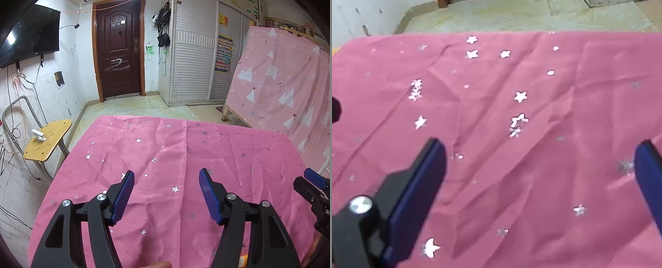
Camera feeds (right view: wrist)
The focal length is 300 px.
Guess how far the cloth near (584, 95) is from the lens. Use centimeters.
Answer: About 22.2 cm.
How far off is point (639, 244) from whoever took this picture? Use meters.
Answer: Point (639, 244) sits about 0.137 m away.
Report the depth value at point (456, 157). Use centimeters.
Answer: I'd say 21.4 cm.
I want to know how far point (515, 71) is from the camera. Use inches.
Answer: Approximately 10.5 in.
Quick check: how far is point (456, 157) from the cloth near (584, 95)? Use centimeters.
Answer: 10.6 cm or so.
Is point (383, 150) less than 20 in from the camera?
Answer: yes
